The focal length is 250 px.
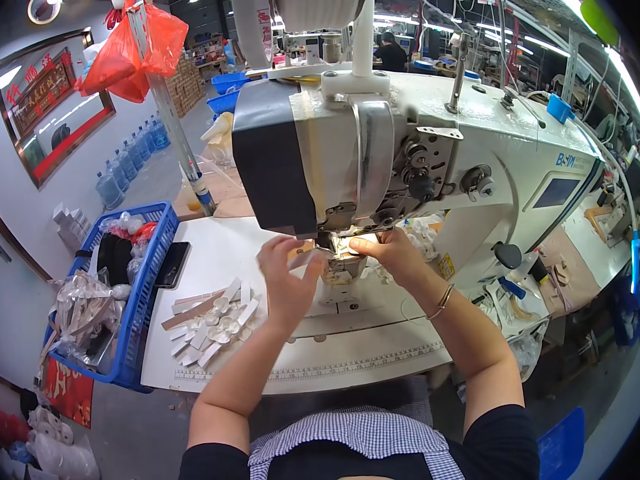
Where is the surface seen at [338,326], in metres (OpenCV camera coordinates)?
(0.039, 0.174, 0.473)

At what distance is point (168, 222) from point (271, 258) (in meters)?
0.546

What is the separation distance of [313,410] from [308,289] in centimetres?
40.8

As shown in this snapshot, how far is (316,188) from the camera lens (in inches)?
7.99

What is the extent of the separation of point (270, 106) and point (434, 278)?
0.287m

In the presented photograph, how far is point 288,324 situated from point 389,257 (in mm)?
168

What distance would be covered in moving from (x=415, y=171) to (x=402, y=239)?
0.171m

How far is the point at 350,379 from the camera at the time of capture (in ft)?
1.307

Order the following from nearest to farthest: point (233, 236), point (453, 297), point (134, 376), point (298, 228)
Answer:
point (298, 228)
point (453, 297)
point (134, 376)
point (233, 236)

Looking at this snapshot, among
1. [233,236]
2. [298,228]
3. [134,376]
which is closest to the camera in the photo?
[298,228]

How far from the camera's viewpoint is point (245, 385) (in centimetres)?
29.7

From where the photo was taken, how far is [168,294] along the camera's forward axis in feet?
1.750

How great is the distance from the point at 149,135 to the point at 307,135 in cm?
380.7

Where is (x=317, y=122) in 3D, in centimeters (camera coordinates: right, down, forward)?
(-0.1, -8.1, 15.6)

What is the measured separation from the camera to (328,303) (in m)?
0.486

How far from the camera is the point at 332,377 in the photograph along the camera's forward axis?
0.405 m

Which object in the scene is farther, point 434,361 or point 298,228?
point 434,361

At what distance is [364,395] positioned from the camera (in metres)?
0.503

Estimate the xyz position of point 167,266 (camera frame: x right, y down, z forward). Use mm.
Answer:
(-424, 75, 589)

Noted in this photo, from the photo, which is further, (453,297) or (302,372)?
(302,372)

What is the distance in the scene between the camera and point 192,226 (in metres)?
0.702

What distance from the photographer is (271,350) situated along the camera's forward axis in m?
0.323

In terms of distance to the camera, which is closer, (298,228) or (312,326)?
(298,228)
